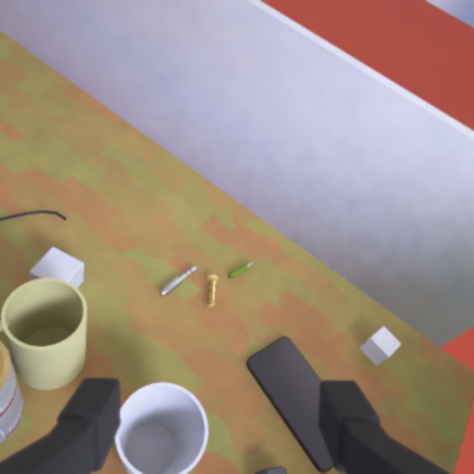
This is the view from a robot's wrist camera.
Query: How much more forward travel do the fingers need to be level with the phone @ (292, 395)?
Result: 36.1cm
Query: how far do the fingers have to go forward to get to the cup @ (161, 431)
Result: 30.5cm
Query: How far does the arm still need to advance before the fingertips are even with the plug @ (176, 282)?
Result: 42.3cm
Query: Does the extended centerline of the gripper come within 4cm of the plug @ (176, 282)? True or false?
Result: False
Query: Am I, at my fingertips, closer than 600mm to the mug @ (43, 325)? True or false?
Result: True
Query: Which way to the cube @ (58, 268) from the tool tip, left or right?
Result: Left
